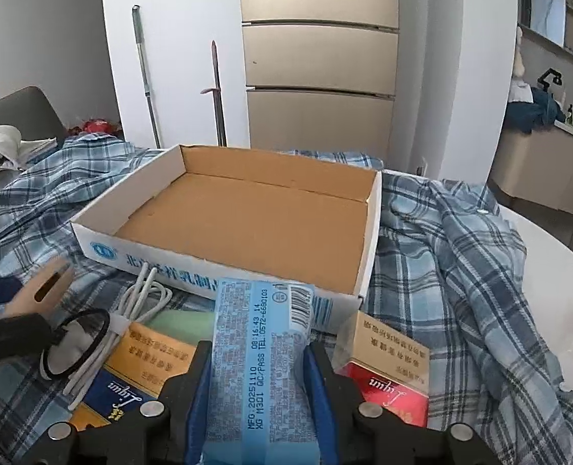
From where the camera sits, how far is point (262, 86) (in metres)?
1.026

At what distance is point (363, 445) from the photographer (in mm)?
64

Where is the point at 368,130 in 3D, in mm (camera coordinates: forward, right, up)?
(1061, 298, 369)

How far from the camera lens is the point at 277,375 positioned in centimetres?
9.4

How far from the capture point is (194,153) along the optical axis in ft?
1.178

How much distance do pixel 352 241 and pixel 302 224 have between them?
5.0 centimetres

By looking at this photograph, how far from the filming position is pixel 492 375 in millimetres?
146

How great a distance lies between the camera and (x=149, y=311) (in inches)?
7.42

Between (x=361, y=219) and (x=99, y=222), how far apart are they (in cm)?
25.1

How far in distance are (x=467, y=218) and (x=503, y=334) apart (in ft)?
0.390

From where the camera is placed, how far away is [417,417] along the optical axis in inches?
4.92

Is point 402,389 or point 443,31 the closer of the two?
point 402,389

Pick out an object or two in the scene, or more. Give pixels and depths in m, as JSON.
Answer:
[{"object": "blue tissue pack", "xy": [262, 372], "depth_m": 0.095}, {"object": "tan-and-red box", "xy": [384, 363], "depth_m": 0.143}]

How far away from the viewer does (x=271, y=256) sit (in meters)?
0.258

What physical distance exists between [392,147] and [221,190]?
148.6cm

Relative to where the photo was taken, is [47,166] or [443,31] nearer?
[47,166]

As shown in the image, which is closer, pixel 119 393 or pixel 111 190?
pixel 119 393

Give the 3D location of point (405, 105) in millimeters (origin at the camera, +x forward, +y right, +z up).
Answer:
(1459, 622, 672)
